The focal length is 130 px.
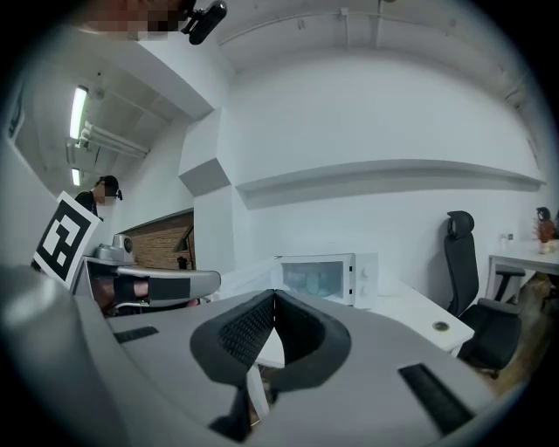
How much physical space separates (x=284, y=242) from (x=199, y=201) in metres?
0.74

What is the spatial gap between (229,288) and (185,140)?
124.4 cm

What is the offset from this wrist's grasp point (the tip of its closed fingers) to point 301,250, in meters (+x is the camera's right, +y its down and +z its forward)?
(0.156, 0.127, 0.753)

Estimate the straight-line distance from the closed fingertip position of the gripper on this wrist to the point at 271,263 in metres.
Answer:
0.45

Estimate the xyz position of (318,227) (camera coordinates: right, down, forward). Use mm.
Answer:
(254, 28, 839)

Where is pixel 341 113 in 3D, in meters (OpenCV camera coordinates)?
(0.402, -0.713, 0.668)

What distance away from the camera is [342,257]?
1.720 ft

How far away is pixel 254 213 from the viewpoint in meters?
0.99

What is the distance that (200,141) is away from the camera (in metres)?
0.80

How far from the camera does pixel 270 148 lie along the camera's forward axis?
0.80 meters

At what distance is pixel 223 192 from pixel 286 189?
0.46 meters

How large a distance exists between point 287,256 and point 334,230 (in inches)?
15.39

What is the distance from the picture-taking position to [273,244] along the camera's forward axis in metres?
0.93

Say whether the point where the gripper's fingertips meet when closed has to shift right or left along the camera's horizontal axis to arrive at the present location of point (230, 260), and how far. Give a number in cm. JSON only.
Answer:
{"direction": "left", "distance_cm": 31.4}

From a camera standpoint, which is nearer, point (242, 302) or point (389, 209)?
point (242, 302)

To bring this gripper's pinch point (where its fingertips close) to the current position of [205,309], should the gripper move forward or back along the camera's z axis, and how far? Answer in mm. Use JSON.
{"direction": "back", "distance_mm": 38}

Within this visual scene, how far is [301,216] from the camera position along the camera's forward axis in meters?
0.88

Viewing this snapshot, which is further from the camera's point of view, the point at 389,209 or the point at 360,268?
the point at 389,209

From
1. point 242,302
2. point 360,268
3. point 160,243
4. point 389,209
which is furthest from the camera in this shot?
point 160,243

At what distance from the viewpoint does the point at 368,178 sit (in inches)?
29.78

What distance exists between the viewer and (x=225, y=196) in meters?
0.86

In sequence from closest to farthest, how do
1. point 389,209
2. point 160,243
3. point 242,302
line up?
point 242,302 → point 389,209 → point 160,243

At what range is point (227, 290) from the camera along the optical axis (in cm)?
30.9

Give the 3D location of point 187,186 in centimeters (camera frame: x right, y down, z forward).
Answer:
(-73.7, -29.5, 91.4)

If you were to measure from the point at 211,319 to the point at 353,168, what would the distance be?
2.984ft

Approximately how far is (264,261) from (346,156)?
2.319 ft

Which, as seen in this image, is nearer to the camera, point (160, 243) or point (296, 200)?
point (296, 200)
